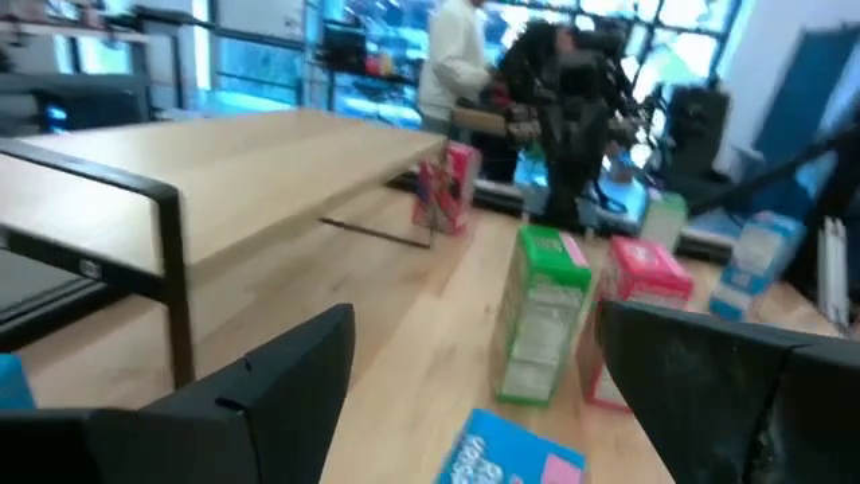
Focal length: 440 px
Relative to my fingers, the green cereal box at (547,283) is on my right.
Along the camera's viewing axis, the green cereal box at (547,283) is 12 inches out.
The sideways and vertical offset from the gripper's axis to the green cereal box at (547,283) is 3 inches to the right and 3 inches down.
